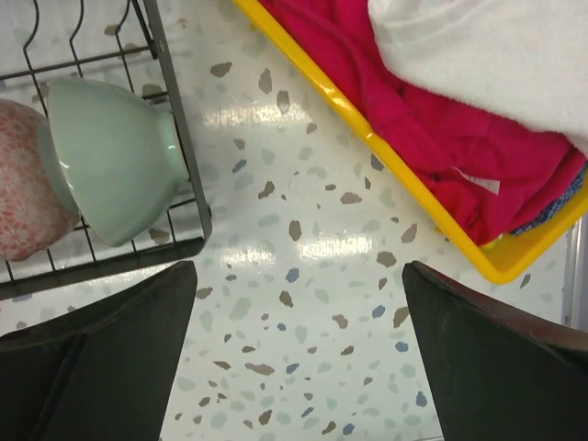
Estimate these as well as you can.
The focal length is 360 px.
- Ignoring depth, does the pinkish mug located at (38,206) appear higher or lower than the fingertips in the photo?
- higher
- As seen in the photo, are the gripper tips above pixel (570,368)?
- yes
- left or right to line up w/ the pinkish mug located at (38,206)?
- left
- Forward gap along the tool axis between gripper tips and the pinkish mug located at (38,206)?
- approx. 0.073m
